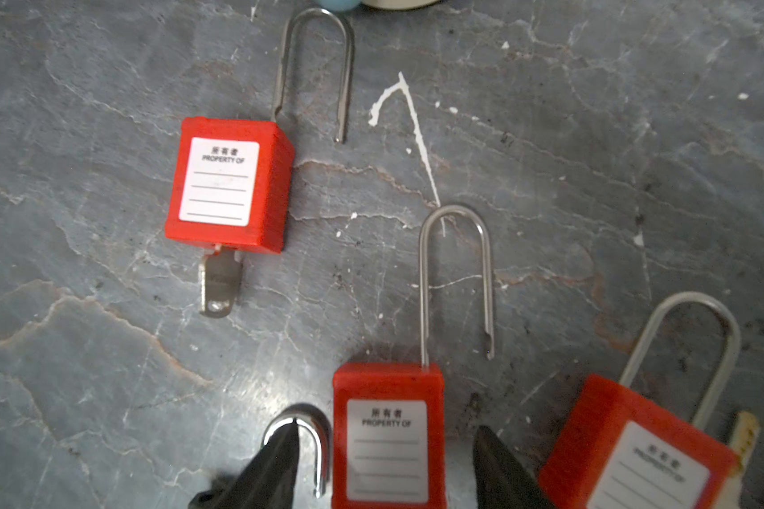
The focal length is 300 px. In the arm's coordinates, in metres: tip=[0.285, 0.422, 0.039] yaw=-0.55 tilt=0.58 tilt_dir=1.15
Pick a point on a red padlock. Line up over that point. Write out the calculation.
Red padlock: pixel (389, 444)
Spot straight below the gripper: (384, 423)
Gap right in the picture ≈ 0.002 m
Gap up in the picture ≈ -0.007 m
Picture right, in the arm's axes = (cos(yaw), sin(yaw)) = (cos(-0.55), sin(-0.55)) = (0.853, -0.523)
Picture up, in the arm's axes = (-sin(yaw), cos(yaw)) = (0.523, 0.853)
Move = gap right × picture right + gap up × picture up = 0.002 × (0.853, -0.523) + (-0.007) × (0.523, 0.853) = (-0.002, -0.007) m
New position = tip + move = (0.285, 0.422) + (-0.002, -0.007) = (0.283, 0.415) m
Distance to move = √((-0.002)² + (-0.007)²) = 0.007 m
Lined up to begin with (within 0.02 m)? 0.007 < 0.02, so yes
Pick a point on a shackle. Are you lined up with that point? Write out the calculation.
Shackle: pixel (455, 258)
Spot straight below the gripper: (384, 423)
Gap right in the picture ≈ 0.029 m
Gap up in the picture ≈ 0.056 m
Picture right, in the arm's axes = (cos(yaw), sin(yaw)) = (cos(-0.55), sin(-0.55)) = (0.853, -0.523)
Picture up, in the arm's axes = (-sin(yaw), cos(yaw)) = (0.523, 0.853)
Move = gap right × picture right + gap up × picture up = 0.029 × (0.853, -0.523) + 0.056 × (0.523, 0.853) = (0.054, 0.033) m
New position = tip + move = (0.285, 0.422) + (0.054, 0.033) = (0.339, 0.455) m
Distance to move = √(0.054² + 0.033²) = 0.063 m
Lined up (within 0.02 m)? 0.063 ≥ 0.02, so no
